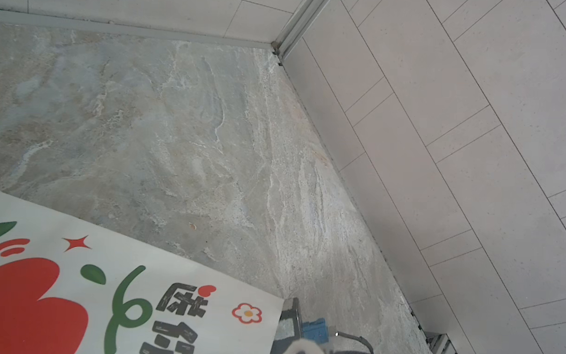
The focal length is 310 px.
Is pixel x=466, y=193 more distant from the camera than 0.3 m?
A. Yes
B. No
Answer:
A
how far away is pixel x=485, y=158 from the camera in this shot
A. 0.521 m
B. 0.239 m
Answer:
A
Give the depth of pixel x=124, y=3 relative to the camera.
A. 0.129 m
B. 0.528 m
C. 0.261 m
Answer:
B
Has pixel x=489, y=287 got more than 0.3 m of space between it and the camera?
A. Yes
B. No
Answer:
A
